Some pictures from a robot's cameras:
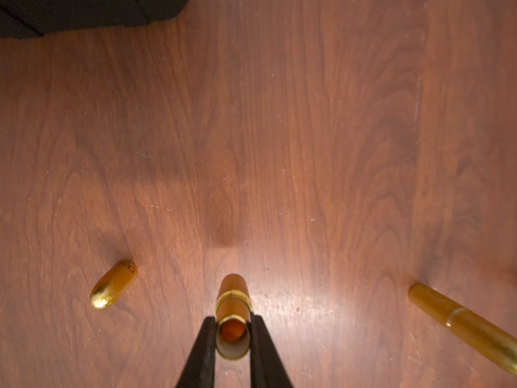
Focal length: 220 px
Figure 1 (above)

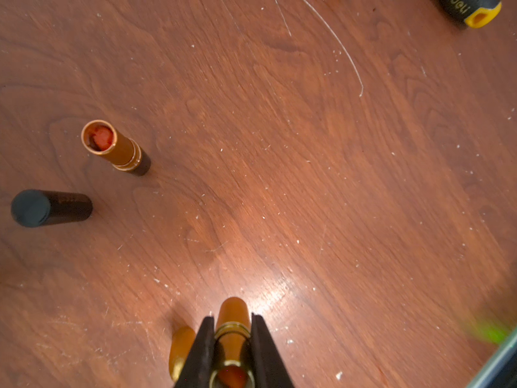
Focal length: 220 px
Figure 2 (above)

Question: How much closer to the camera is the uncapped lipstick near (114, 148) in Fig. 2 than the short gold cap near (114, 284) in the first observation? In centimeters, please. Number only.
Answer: 3.3

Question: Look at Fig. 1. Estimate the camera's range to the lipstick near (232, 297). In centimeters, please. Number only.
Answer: 9.7

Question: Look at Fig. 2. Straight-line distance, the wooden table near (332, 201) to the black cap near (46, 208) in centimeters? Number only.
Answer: 20.9

